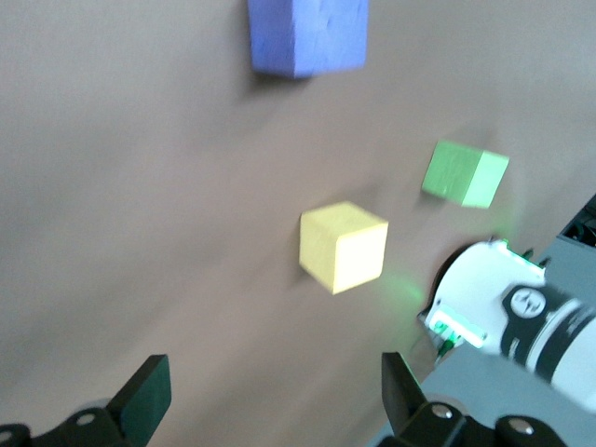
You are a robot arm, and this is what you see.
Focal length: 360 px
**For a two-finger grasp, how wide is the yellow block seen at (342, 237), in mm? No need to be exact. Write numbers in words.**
Eighty-four millimetres.

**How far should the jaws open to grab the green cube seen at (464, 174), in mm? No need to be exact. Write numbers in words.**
Eighty-two millimetres.

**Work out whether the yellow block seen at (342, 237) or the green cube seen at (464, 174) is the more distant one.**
The green cube.

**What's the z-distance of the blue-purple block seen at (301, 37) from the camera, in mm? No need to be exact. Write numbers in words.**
Two hundred twenty-six millimetres.

